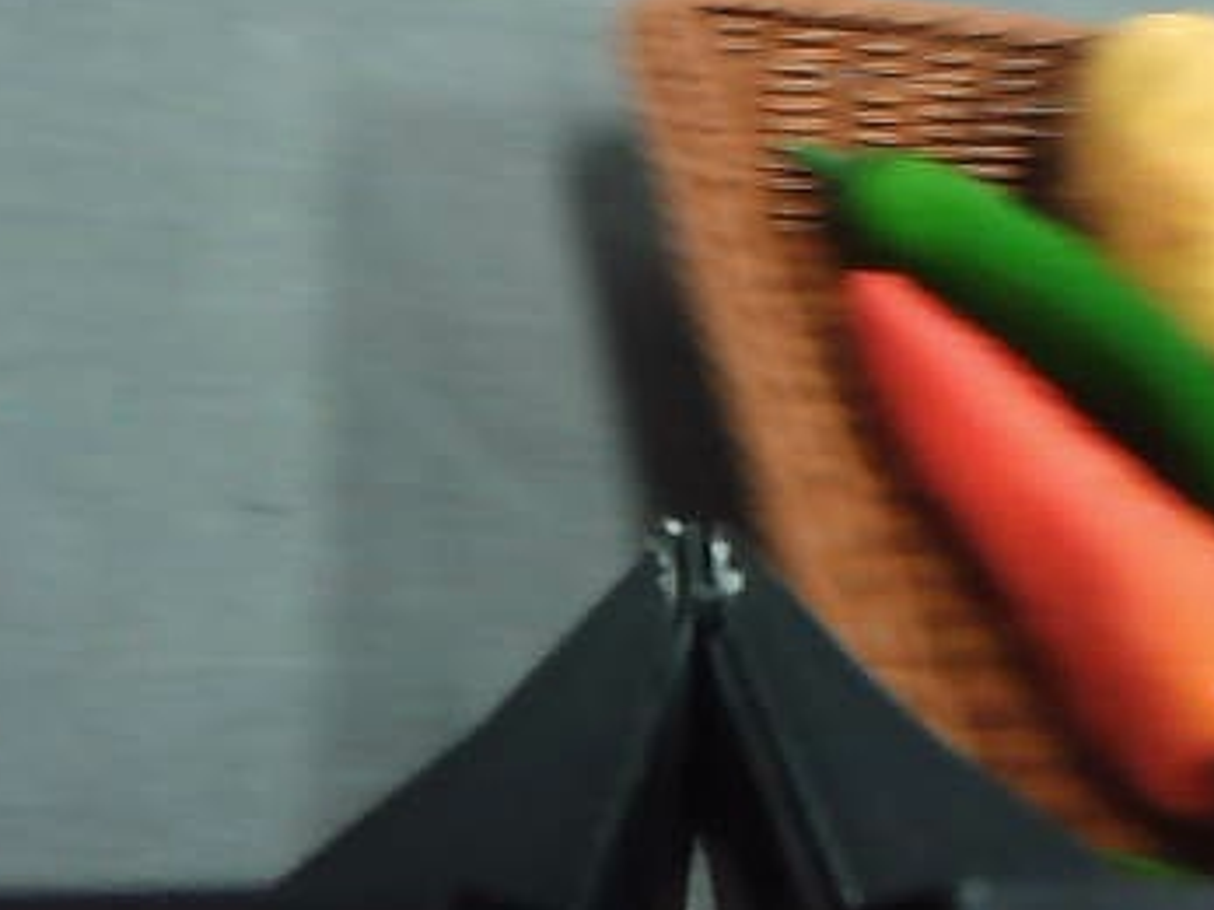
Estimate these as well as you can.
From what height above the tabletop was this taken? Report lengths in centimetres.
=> 20.9 cm
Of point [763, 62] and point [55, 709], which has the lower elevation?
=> point [55, 709]
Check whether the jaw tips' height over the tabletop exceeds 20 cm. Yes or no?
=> no
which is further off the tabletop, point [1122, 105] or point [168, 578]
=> point [1122, 105]
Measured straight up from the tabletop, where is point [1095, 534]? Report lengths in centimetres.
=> 3.9 cm
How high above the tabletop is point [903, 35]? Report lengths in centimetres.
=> 5.4 cm
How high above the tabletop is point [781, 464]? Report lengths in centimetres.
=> 5.8 cm
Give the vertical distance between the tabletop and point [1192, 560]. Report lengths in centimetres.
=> 4.6 cm
